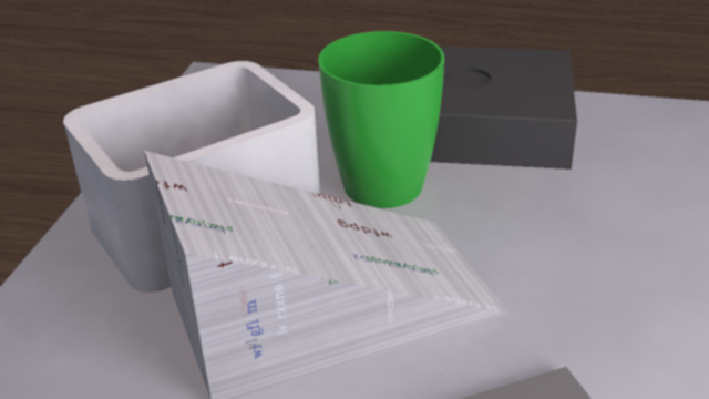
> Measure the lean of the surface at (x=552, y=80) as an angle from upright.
90 degrees
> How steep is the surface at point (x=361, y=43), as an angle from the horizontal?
89 degrees
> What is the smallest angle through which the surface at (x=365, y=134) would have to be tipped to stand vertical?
6 degrees
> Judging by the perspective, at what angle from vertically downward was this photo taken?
55 degrees
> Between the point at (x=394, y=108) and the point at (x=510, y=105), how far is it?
4 inches
